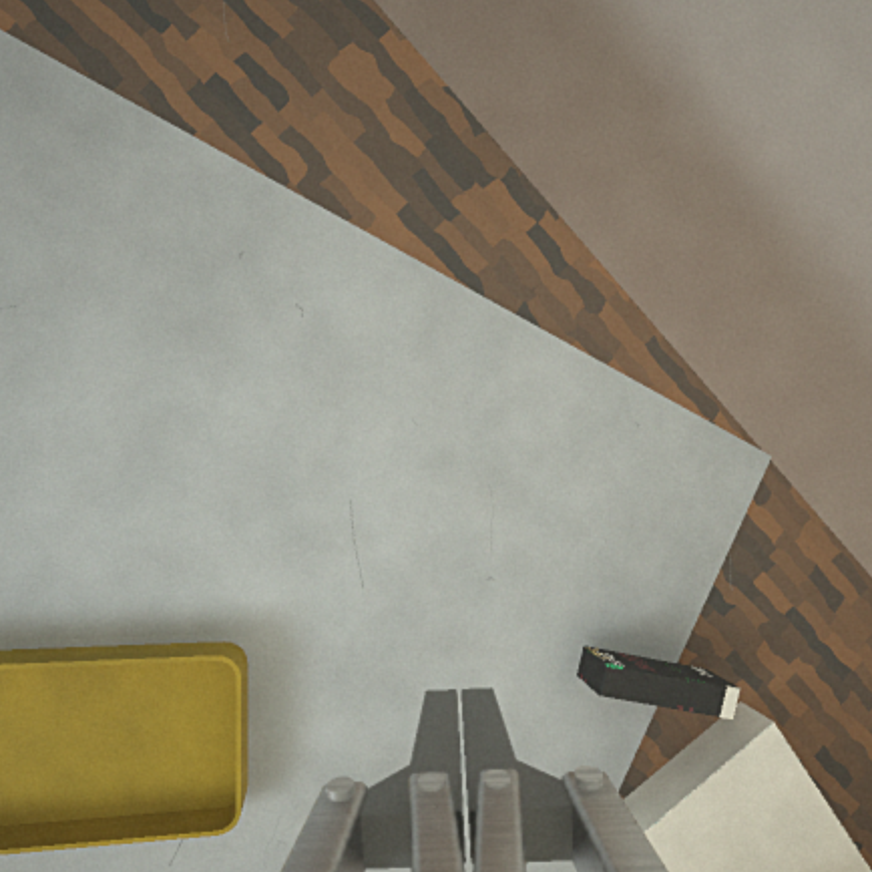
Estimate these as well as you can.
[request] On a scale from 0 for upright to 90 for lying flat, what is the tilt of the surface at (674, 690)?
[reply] ~89°
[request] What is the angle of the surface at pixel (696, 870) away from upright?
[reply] ~90°
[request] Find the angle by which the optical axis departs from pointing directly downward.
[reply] ~10°
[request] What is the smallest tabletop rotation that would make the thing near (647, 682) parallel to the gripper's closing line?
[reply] ~17°
